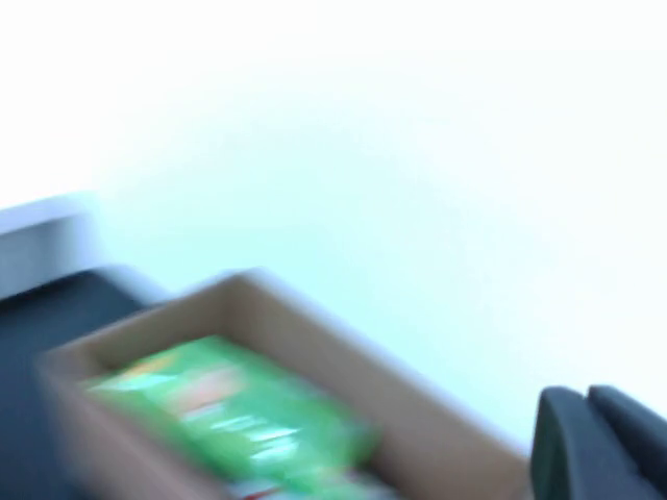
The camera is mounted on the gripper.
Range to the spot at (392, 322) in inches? around 22.4 inches
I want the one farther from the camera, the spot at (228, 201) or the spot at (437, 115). the spot at (228, 201)
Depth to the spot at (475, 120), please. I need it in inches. around 17.1 inches
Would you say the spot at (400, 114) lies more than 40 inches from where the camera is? no
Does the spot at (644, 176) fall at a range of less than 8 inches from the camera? no
